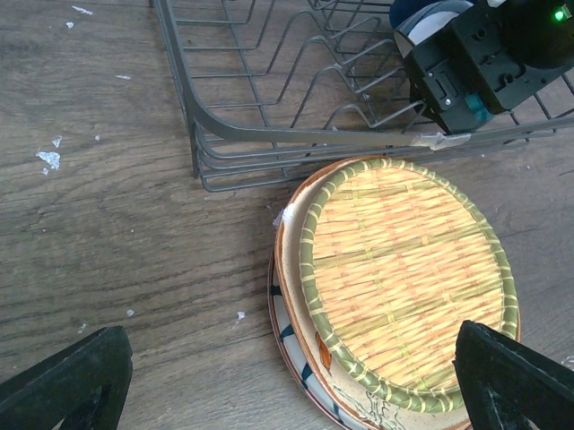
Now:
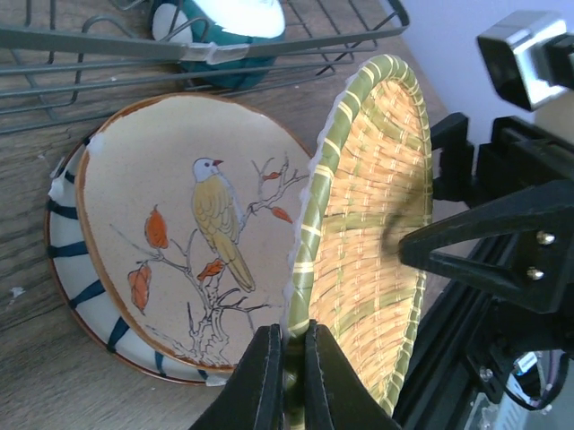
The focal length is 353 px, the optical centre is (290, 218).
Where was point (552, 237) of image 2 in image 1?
out of view
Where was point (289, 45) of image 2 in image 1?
[501, 132]
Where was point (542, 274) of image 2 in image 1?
out of view
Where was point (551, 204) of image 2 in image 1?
out of view
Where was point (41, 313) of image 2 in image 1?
[254, 337]
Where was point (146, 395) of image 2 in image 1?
out of view
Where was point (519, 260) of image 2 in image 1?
moved
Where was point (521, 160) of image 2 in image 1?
out of view
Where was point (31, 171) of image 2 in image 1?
[261, 218]
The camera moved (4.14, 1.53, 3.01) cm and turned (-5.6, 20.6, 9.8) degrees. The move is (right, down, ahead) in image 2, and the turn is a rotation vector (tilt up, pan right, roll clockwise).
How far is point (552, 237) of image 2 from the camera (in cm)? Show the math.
In image 1: out of view, so can't triangulate
Estimated depth ≈ 15.8 cm
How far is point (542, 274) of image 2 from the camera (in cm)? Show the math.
In image 1: out of view, so can't triangulate
Estimated depth ≈ 16.6 cm
